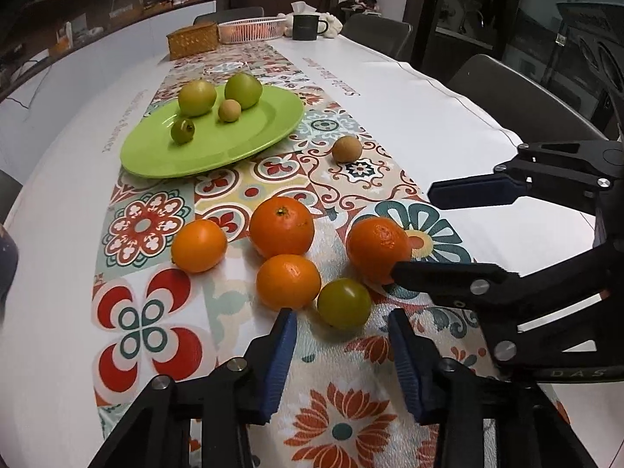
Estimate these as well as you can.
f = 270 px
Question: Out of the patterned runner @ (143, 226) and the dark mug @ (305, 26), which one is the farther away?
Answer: The dark mug.

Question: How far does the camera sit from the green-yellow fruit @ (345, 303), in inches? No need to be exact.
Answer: 5 inches.

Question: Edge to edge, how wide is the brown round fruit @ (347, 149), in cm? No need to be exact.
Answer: 3 centimeters.

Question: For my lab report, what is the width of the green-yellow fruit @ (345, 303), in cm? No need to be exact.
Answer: 3 centimeters.

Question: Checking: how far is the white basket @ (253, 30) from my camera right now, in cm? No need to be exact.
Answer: 62 centimeters.

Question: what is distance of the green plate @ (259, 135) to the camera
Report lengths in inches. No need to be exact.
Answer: 9 inches.

